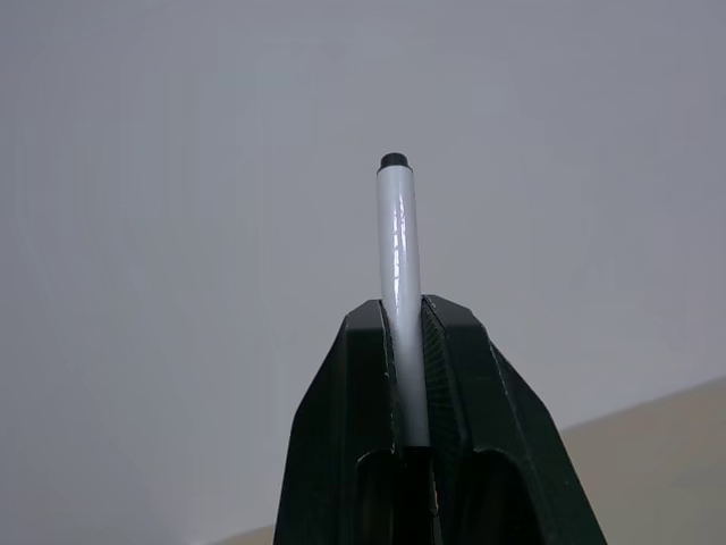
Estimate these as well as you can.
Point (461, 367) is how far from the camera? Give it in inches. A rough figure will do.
3 inches.
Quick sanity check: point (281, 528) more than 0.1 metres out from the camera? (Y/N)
N.
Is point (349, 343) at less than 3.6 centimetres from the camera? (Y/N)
N.
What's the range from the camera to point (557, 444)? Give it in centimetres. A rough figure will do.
6 centimetres.
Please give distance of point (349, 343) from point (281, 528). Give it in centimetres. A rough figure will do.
3 centimetres.
